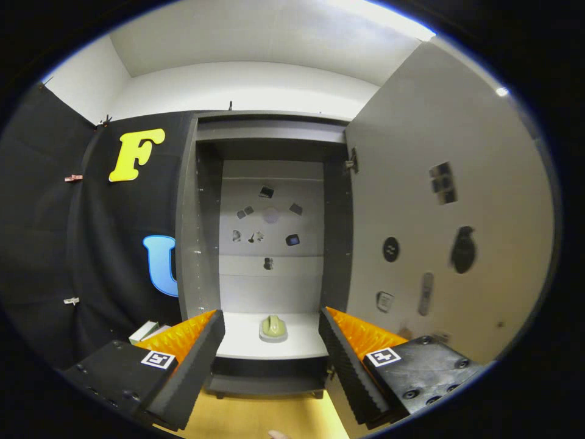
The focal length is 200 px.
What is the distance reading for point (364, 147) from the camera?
1.123 ft

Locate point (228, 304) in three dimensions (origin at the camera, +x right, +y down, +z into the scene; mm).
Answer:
(-213, 335, 602)

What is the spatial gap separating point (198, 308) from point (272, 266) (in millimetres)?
296

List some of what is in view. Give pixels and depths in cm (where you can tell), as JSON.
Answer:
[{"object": "square black-and-white marker", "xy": [158, 360]}, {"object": "cabinet", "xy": [268, 137], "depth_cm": 39.7}]

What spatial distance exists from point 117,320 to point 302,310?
887 millimetres

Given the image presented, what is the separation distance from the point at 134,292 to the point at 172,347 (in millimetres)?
850

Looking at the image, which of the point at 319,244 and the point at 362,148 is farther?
the point at 319,244

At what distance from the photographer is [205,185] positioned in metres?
0.471

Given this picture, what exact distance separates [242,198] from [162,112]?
0.725 metres

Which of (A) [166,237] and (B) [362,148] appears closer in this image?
(B) [362,148]

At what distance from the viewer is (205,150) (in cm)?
44.8

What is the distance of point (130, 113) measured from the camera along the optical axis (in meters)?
0.652

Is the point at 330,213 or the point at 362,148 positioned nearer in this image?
the point at 362,148

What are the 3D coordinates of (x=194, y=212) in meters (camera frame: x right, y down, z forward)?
(-0.217, -0.020, 0.408)

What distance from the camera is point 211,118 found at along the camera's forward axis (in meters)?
0.370

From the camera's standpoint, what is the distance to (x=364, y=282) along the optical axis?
33.1cm

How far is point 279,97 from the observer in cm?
86.9

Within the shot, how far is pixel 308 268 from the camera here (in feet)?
2.121
